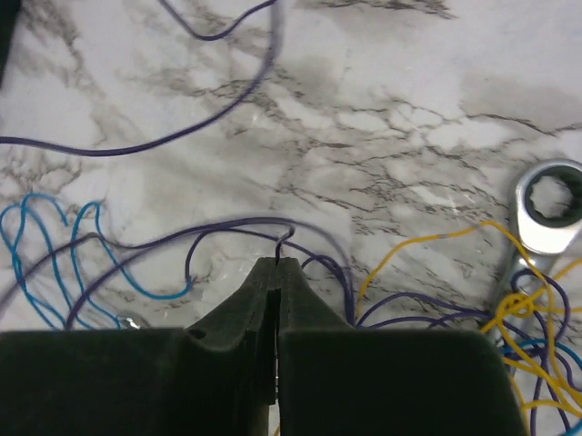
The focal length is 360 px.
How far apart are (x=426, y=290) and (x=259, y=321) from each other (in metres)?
0.12

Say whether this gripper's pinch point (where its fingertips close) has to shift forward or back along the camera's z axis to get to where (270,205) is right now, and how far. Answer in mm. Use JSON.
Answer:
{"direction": "forward", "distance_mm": 38}

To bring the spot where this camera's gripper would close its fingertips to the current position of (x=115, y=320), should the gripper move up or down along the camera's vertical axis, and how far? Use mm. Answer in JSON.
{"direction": "down", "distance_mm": 39}

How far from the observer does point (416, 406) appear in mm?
29

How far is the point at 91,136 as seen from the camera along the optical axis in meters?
0.21

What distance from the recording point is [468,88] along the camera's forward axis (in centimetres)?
16.3

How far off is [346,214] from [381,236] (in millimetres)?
20

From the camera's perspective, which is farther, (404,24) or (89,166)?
(89,166)

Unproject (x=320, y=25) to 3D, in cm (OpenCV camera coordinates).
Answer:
(1.3, -9.6, 17.6)

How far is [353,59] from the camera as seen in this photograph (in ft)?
0.57

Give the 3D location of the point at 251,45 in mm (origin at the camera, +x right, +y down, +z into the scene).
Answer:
(-22, -91, 184)

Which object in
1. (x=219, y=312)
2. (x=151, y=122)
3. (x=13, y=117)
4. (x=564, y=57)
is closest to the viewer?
(x=219, y=312)

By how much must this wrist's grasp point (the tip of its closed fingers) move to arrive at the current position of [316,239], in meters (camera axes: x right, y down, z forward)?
(0.018, -0.010, 0.033)

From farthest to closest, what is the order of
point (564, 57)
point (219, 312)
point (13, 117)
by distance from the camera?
point (13, 117), point (564, 57), point (219, 312)

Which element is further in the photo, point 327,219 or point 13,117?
point 13,117

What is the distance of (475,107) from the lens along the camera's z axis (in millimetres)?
162

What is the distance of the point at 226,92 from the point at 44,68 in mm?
121

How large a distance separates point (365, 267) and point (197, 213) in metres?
0.09

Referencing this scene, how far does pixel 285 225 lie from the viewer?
7.31 inches

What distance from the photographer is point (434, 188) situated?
16.8 cm

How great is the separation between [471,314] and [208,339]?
140 millimetres

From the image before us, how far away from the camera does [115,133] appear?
20.5 centimetres

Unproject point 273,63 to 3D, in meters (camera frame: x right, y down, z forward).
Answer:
(-0.010, -0.081, 0.182)

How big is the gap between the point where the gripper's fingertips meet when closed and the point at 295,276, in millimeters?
33

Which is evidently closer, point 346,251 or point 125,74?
point 346,251

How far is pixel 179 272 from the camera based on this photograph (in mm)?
201

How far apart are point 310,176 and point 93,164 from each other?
0.430 feet
